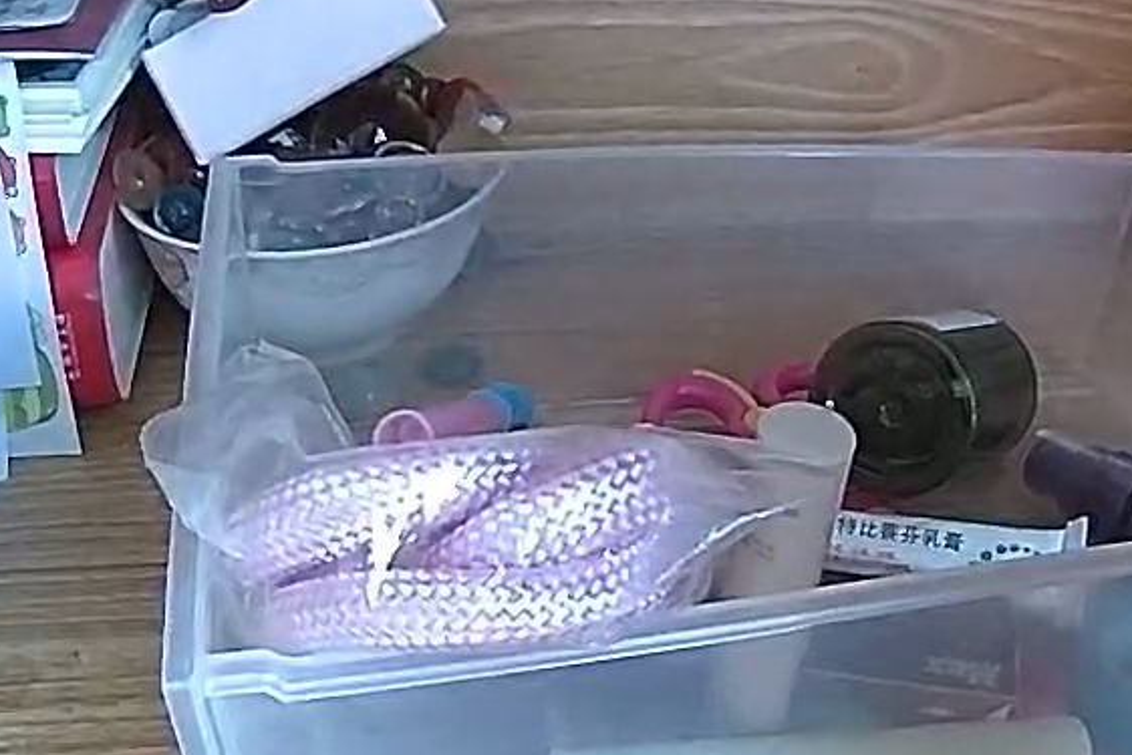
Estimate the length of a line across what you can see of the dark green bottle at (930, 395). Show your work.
Actual size ~ 3.8 cm
Opposite edges: (892, 319), (968, 470)
Size in the image = sqrt((968 - 892)**2 + (470 - 319)**2) = 169 px
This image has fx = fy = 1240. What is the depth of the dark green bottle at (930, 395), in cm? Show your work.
Depth = focal length * actual size / size in the image = 1240 * 3.8 / 169 = 27.9 cm
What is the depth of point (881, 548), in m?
0.27
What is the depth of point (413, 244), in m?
0.29
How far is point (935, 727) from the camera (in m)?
0.20
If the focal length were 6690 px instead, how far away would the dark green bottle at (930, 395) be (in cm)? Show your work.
Depth = focal length * actual size / size in the image = 6690 * 3.8 / 169 = 150.4 cm
